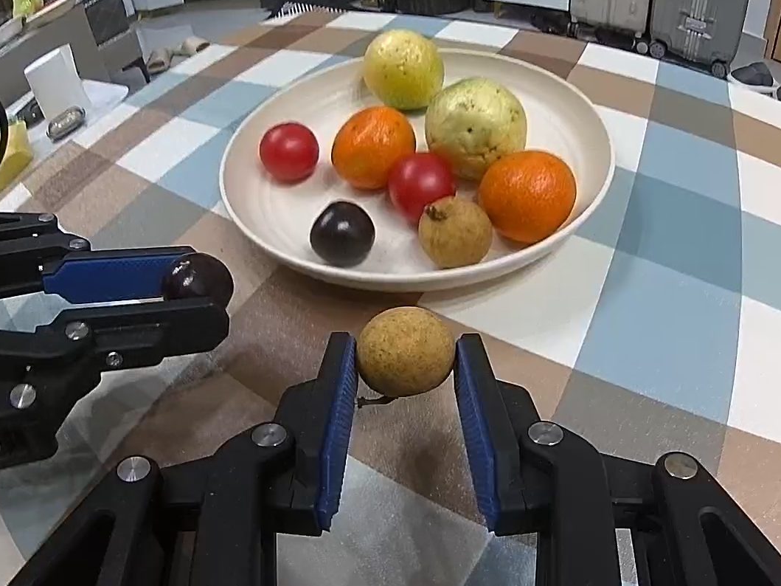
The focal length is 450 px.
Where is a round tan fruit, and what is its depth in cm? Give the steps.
Position in the image: (404, 345)
Endpoints: (404, 306), (406, 397)
Apparent span = √((406 − 404)² + (397 − 306)²) = 91 px
Actual span ≈ 2.4 cm
Depth = focal length × actual span / apparent span = 450 × 2.4 / 91 = 11.9 cm
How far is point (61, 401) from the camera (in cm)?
8.6
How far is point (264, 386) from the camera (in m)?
0.157
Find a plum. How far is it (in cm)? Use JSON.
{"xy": [198, 279], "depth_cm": 13.6}
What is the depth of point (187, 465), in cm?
7.3
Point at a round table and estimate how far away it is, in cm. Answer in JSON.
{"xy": [751, 245], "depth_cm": 17.7}
